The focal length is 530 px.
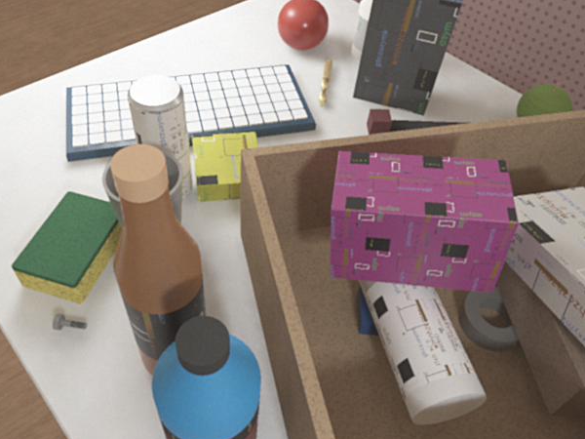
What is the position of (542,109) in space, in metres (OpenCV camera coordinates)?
(0.304, -0.134, 0.661)

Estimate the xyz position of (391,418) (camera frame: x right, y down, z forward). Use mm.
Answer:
(82, 164, 444)

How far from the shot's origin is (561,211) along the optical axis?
1.491 feet

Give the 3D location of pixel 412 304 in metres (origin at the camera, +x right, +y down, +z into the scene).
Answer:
(0.095, 0.068, 0.426)

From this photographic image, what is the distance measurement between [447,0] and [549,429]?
1.446ft

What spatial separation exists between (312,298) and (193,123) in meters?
0.270

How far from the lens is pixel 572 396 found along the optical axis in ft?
1.327

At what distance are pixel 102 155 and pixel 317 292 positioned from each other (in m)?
0.300

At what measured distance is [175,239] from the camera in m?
0.335

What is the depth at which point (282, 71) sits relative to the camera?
72.1cm

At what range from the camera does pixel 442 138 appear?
1.659ft

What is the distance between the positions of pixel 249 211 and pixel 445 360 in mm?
200

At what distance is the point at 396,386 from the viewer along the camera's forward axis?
0.462 metres

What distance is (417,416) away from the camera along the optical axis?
0.397 metres

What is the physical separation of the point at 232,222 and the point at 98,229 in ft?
0.452

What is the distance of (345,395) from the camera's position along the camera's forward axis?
0.453 m

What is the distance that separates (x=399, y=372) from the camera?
0.414 m
